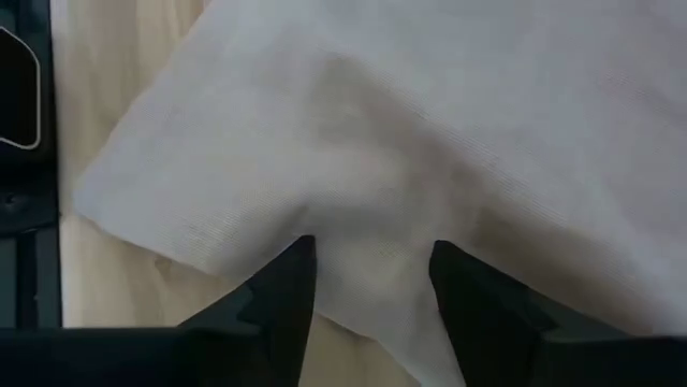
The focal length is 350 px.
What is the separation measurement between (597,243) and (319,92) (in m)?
0.106

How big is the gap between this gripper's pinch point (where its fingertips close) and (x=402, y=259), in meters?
0.016

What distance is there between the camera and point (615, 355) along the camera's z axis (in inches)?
1.76

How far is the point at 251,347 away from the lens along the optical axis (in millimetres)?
50

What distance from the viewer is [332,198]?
0.119 m

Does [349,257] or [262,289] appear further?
[349,257]

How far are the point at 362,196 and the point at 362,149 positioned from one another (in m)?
0.019

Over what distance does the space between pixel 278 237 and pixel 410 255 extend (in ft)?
0.151

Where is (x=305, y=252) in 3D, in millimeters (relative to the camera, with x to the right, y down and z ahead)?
(-10, 15, 94)

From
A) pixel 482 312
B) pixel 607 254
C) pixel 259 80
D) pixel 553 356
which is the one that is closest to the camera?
pixel 553 356

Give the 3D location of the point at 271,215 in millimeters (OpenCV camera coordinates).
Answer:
(-25, 7, 119)

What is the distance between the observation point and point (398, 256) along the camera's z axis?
0.121m

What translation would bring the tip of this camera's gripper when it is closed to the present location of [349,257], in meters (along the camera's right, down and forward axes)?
(-0.009, 0.003, 0.011)

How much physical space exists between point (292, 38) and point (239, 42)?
0.022m

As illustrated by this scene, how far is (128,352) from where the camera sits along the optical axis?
0.035 m

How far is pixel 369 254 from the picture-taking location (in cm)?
12.1

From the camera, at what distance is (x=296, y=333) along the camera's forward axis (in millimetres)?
78

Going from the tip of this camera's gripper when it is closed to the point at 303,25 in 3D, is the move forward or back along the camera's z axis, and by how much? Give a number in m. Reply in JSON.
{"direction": "forward", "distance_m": 0.025}

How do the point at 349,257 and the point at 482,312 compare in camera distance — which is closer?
the point at 482,312

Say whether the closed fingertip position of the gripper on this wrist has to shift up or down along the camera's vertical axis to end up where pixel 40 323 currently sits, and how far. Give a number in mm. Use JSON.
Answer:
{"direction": "down", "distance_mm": 23}

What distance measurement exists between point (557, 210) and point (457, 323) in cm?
5.3

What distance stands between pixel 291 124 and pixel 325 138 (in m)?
0.014

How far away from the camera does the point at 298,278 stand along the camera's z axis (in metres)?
0.078

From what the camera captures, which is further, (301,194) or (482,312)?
(301,194)

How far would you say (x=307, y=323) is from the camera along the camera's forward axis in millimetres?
91

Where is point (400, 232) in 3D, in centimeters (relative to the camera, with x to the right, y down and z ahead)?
(2.0, 1.3, 12.2)

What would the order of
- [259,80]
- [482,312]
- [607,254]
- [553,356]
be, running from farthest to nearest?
[259,80] → [607,254] → [482,312] → [553,356]
